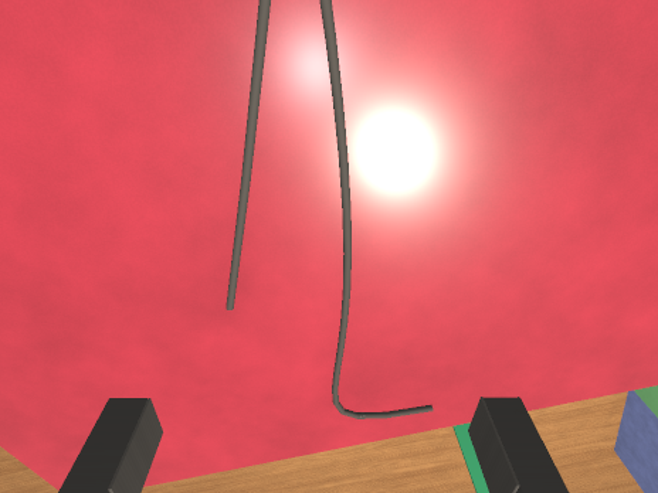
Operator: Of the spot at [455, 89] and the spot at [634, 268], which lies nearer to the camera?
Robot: The spot at [455, 89].
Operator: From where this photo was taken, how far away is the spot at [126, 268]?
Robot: 7.1 inches.
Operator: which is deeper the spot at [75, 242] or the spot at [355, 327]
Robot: The spot at [355, 327].
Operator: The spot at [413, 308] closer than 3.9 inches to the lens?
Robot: No.
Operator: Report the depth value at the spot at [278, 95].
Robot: 5.6 inches.
